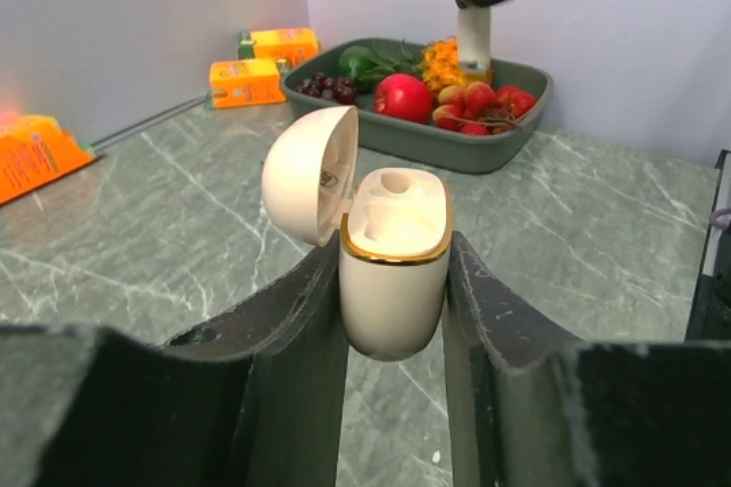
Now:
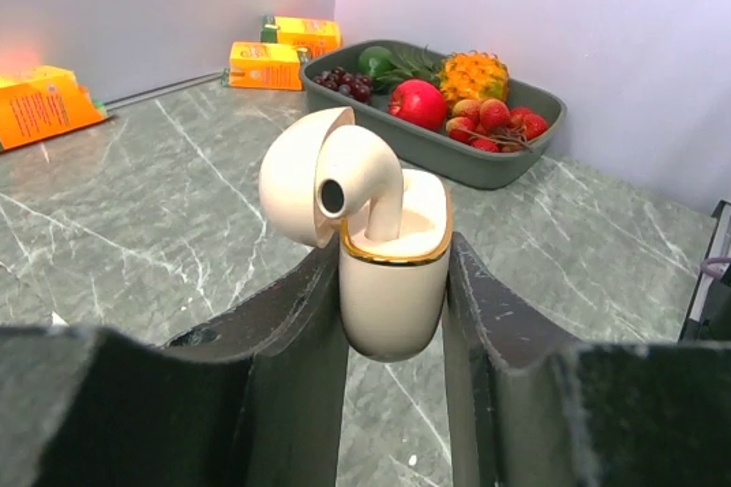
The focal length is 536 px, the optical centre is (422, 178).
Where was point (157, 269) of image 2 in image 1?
[161, 301]
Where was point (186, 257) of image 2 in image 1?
[188, 285]
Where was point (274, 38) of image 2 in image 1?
[252, 54]
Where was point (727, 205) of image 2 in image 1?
[729, 154]
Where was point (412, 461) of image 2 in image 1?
[436, 458]
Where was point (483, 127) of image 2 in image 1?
[470, 112]
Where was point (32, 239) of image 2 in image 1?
[34, 289]
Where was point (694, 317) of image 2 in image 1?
[707, 272]
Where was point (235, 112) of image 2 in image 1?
[222, 133]
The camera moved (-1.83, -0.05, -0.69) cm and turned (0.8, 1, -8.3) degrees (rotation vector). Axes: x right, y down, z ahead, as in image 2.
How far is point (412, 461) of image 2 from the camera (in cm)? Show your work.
Same point in image 1: (436, 458)
Lens distortion: small
With the camera's turn undone = (436, 458) rotated by (-0.8, -1, 8.3) degrees = (385, 466)
Shift in x = 385 − 412 = -27 px
Pixels from centre = 385 − 422 = -37 px
Depth = (focal length × move right − pixels from centre × move ahead) / shift = (536 × (-1.83) − (-37) × (-0.69)) / (-27) = (-980.88 − 25.53) / (-27) = -1006.41 / (-27) = 37.3 cm
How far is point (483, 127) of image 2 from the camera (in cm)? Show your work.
Same point in image 1: (470, 112)
Lens distortion: small
With the camera's turn undone = (470, 112) rotated by (-0.8, -1, 8.3) degrees = (469, 127)
Shift in x = 469 − 483 = -14 px
Pixels from centre = 469 − 422 = 47 px
Depth = (focal length × move right − pixels from centre × move ahead) / shift = (536 × (-1.83) − 47 × (-0.69)) / (-14) = (-980.88 − (-32.43)) / (-14) = -948.45 / (-14) = 67.7 cm
